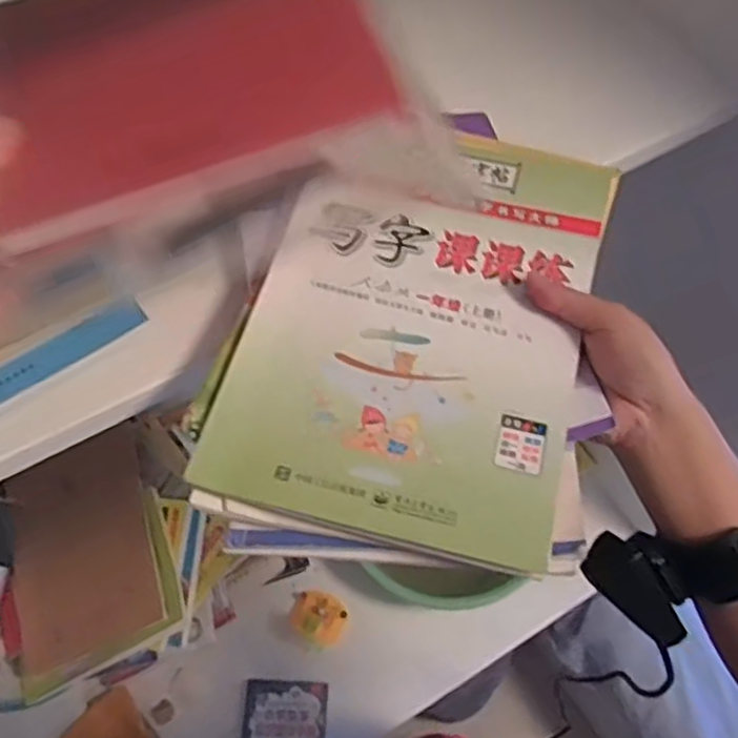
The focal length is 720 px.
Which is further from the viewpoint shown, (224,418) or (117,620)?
(117,620)

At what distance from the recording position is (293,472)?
1.203ft

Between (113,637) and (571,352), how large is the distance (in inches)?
30.36

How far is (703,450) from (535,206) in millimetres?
173

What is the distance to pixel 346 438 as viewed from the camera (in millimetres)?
380

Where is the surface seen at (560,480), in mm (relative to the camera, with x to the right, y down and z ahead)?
(100, 58, 377)

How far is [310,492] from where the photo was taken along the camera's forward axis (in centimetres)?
36.3

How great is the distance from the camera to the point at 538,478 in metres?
0.369

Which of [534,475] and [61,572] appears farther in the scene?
[61,572]

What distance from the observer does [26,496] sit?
2.996 feet

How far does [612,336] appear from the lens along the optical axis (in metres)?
0.393

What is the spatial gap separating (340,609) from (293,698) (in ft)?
0.390

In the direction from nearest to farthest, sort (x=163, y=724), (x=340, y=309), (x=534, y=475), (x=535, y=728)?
(x=534, y=475) → (x=340, y=309) → (x=163, y=724) → (x=535, y=728)

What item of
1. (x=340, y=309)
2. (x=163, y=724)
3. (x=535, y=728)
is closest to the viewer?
(x=340, y=309)

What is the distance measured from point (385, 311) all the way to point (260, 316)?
72 millimetres

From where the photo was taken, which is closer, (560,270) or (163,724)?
(560,270)

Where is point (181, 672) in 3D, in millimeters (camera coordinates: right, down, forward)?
(-240, 388, 926)

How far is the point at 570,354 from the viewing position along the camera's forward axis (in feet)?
1.338

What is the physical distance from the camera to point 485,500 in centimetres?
36.0

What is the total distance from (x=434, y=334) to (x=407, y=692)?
644 millimetres

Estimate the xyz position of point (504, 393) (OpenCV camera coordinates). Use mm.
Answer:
(74, 13, 395)

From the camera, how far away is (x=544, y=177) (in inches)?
17.76

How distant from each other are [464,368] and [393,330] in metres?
0.046
